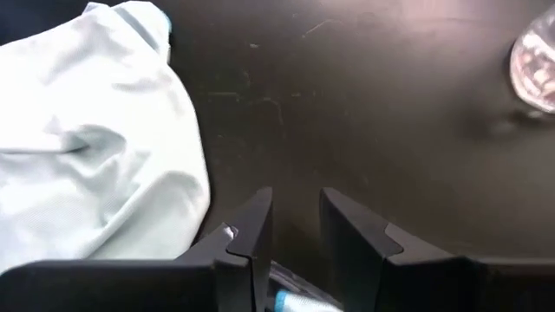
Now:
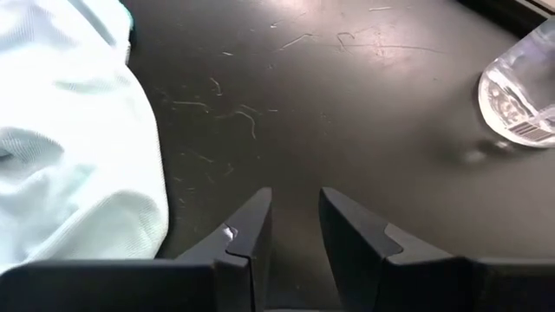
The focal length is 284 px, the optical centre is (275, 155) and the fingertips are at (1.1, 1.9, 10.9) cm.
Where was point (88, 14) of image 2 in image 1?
[136, 25]
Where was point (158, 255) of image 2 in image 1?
[202, 224]
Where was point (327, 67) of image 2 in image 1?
[349, 49]
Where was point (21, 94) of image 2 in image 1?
[91, 98]
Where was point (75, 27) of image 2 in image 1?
[126, 37]
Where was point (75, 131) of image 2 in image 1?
[133, 124]
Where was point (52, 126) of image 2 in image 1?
[116, 121]
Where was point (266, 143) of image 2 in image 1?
[291, 125]
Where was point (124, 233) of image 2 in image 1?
[176, 205]
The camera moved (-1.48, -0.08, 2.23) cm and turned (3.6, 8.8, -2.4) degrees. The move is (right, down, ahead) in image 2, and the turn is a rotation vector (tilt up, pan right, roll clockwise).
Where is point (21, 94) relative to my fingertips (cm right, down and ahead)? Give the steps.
In image 1: (91, 98)
Lens distortion: small
With the camera's turn undone = (91, 98) rotated by (-3.6, -8.8, 2.4) degrees = (27, 101)
Parallax in y = 101 − 94 = 7 px, too small to triangulate
Depth by eye ≈ 16.9 cm
Right of the camera ≈ -15.4 cm
Down from the camera ≈ -3.7 cm
Offset = (right, down, depth) − fingertips = (-15.4, -3.7, 16.9) − (1.1, 1.9, 10.9) = (-16.5, -5.6, 6.0) cm
Would closing now pinch that exact spot? no
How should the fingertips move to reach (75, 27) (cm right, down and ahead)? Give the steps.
In image 1: (126, 37)
Lens distortion: small
With the camera's turn undone = (126, 37) rotated by (-3.6, -8.8, 2.4) degrees = (75, 40)
Parallax in y = 40 − 27 = 13 px
Pixels from centre = 40 − 155 = -115 px
Depth = (focal length × move down − pixels from centre × move ahead) ÷ parallax = (284 × (-0.08) − (-115) × 2.23) ÷ 13 = (-22.72 − (-256.45)) ÷ 13 = 233.73 ÷ 13 = 18.0 cm
Right of the camera ≈ -12.9 cm
Down from the camera ≈ -8.2 cm
Offset = (right, down, depth) − fingertips = (-12.9, -8.2, 18.0) − (1.1, 1.9, 10.9) = (-14.0, -10.1, 7.1) cm
Would closing now pinch that exact spot? no
